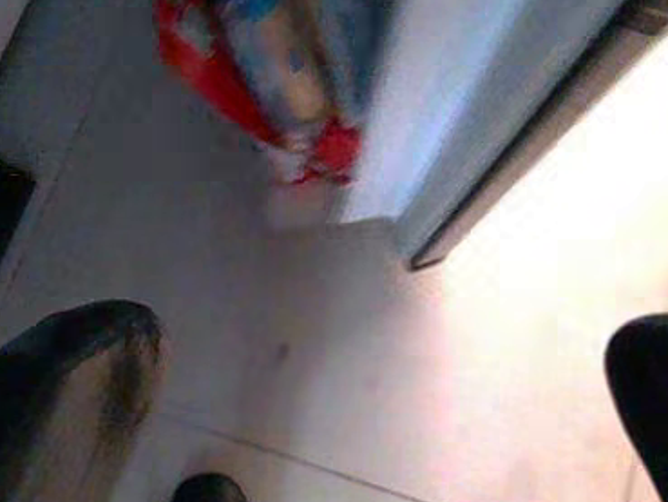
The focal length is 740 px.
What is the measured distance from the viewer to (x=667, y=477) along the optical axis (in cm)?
9.1

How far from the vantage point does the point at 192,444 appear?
61.0 centimetres

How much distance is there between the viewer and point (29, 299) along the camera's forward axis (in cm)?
61.8

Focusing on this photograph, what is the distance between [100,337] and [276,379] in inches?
21.75

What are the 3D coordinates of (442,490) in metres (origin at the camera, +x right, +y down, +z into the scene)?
(0.092, 0.202, 0.622)

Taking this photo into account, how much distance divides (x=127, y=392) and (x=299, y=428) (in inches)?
21.60

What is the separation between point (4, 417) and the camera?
67 mm

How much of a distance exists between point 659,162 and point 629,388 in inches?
25.58

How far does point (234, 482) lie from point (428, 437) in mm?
168

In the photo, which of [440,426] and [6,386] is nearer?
[6,386]

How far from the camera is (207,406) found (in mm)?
617

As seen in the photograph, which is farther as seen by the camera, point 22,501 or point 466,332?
point 466,332

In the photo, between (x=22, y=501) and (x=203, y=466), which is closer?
(x=22, y=501)

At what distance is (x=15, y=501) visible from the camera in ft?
0.20

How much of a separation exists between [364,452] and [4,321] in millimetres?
322

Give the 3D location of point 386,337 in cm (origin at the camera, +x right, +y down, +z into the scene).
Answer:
(4.6, 7.5, 64.1)

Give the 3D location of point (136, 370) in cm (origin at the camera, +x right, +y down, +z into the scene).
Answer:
(-2.5, 1.5, 9.3)

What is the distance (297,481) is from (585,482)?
0.808 feet

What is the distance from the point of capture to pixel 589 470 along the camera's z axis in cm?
63.2

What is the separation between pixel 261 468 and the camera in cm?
61.6

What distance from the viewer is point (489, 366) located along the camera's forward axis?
2.105 ft
